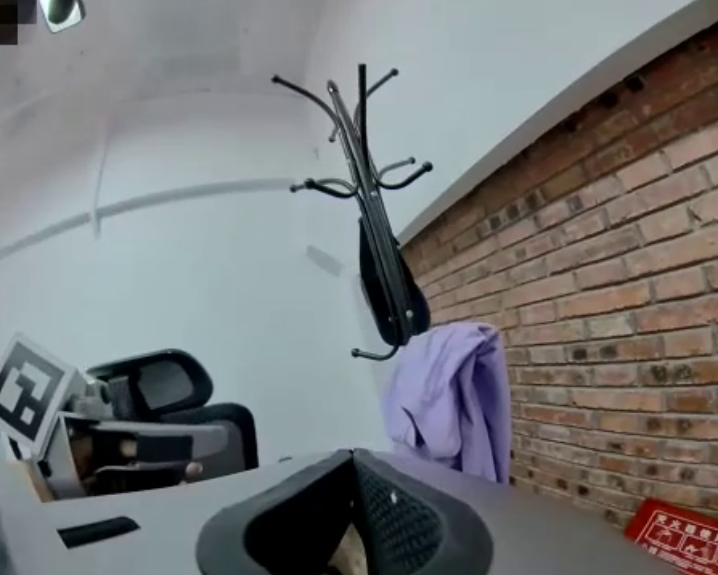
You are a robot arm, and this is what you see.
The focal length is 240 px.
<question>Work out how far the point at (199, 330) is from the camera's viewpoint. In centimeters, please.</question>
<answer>around 106.3 cm</answer>
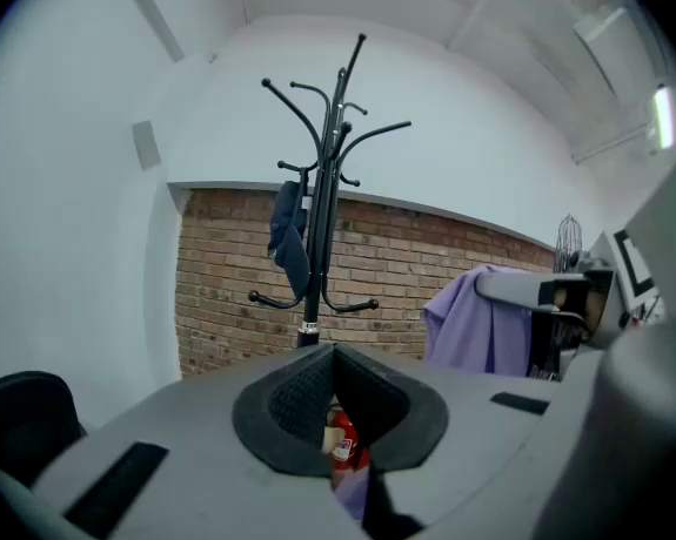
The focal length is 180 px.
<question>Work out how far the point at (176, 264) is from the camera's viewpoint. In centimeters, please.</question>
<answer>around 72.2 cm</answer>
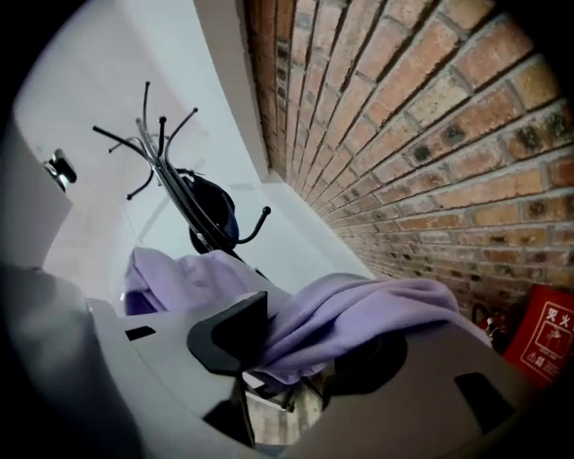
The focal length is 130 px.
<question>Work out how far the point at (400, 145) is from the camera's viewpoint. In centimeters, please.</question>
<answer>around 20.8 cm</answer>
